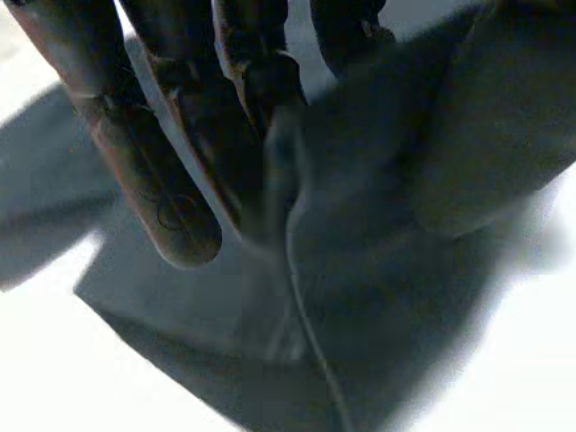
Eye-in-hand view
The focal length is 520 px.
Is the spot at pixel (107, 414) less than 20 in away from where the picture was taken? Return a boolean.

True

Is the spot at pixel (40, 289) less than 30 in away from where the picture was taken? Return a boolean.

True

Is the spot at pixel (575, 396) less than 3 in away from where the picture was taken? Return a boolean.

False

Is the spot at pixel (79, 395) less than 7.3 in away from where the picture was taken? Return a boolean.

False

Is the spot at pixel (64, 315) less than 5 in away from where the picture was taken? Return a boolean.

False

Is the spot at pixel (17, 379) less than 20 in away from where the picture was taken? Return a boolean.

True

